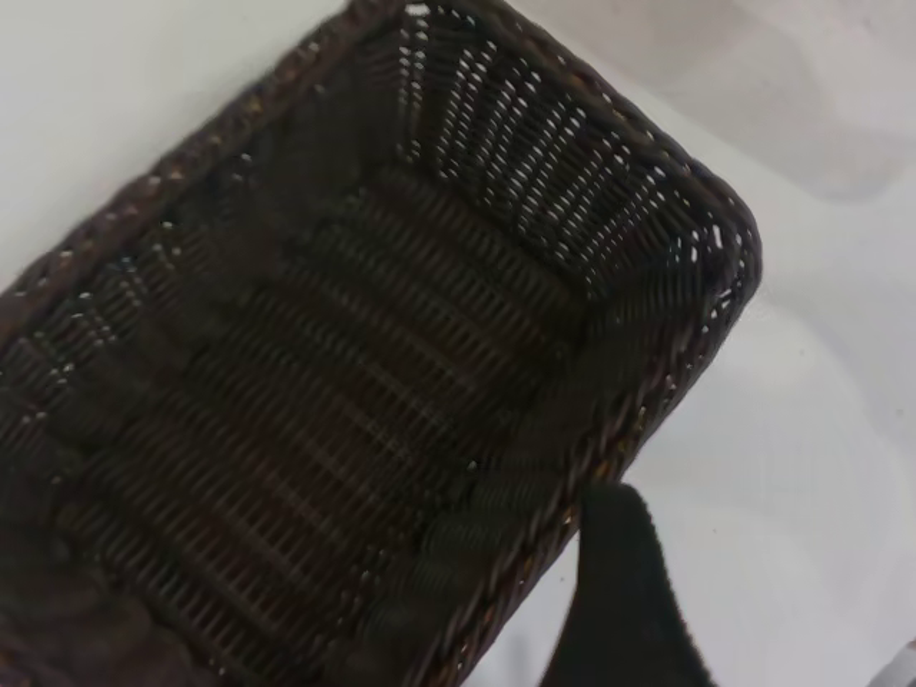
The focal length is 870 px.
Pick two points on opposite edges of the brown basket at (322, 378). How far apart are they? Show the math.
True size ≈ 29.3 cm
Edges: (132, 617), (569, 54)
Size in the image = sqrt((569 - 132)^2 + (617 - 54)^2) = 713 px
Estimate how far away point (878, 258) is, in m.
0.495
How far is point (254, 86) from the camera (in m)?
0.359
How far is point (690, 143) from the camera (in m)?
0.505
